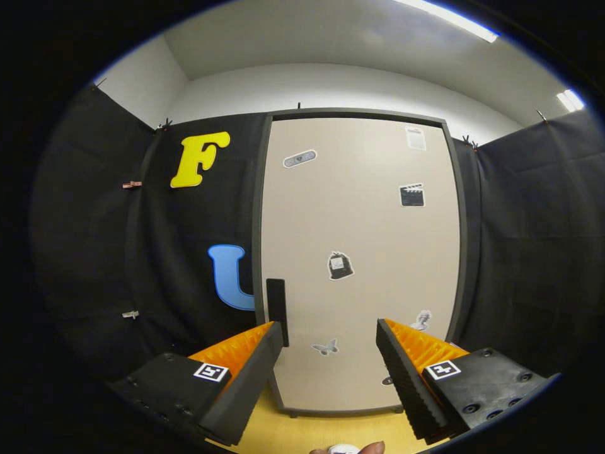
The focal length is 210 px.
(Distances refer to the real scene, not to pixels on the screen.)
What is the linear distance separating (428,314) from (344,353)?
17.6 cm

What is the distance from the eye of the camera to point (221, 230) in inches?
29.95

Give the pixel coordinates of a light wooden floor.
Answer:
[325,432]

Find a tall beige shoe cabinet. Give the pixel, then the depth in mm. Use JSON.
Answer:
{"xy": [363, 227], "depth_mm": 319}

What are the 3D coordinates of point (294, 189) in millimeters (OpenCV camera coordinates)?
(-14, -71, 338)

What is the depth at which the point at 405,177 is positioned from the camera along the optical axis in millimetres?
312

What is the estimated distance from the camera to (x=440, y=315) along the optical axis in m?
0.29

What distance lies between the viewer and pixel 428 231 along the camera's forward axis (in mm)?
301

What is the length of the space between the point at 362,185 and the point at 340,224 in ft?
0.27

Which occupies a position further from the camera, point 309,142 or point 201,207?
point 201,207

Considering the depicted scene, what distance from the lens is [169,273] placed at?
2.387ft

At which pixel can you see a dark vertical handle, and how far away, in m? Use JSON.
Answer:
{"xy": [276, 310], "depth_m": 0.326}

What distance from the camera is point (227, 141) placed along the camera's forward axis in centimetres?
79.4

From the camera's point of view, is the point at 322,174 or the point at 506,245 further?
the point at 506,245

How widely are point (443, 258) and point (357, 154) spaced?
259 millimetres

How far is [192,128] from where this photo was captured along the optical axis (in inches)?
31.33

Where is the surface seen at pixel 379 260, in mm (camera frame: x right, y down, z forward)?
(123, 61, 312)

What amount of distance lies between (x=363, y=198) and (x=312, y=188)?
3.42 inches

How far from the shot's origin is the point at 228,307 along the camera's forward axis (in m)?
0.73
